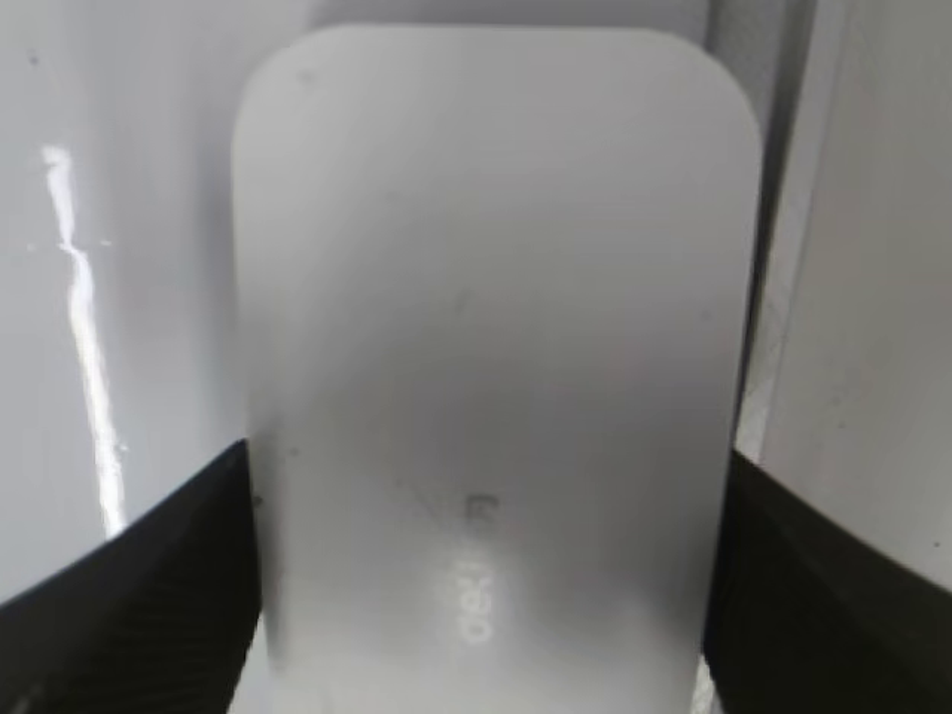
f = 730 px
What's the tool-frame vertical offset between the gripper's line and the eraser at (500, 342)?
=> Looks like 3.3cm up.
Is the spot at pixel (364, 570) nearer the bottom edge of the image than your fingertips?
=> Yes.
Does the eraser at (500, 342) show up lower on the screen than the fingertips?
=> No.
